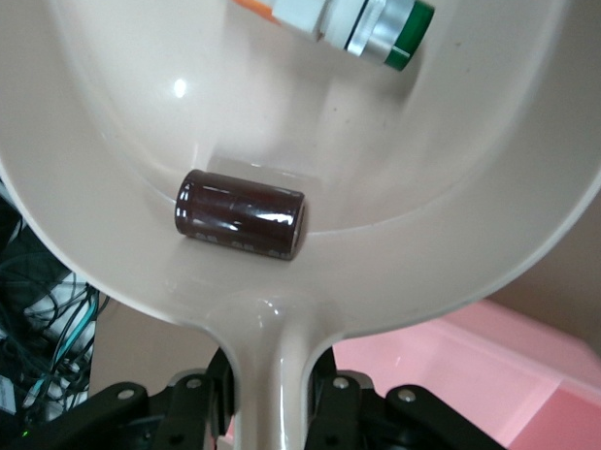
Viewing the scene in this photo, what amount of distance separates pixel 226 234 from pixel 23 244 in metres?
0.551

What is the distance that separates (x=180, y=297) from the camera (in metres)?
0.149

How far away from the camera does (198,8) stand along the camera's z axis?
0.165 m

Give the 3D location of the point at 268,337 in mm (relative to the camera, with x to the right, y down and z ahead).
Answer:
(-12, 42, 139)

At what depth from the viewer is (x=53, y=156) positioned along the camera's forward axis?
15.2cm

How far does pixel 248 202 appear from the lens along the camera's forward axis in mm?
165

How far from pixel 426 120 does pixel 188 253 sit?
12.3cm

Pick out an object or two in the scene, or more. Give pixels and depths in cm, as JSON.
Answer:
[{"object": "bin", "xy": [511, 377], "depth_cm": 39.9}, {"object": "block", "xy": [239, 214], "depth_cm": 16.5}, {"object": "component", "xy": [326, 14], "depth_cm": 14.5}]

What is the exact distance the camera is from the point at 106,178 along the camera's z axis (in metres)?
0.168

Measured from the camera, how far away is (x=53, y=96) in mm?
157

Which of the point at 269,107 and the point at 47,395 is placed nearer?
the point at 269,107

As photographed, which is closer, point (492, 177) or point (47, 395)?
point (492, 177)

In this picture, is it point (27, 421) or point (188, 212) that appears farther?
point (27, 421)

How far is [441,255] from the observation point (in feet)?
0.495

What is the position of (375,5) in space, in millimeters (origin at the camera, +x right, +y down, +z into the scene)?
(28, -82, 139)

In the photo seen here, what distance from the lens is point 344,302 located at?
150 mm

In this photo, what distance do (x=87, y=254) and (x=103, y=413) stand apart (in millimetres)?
65
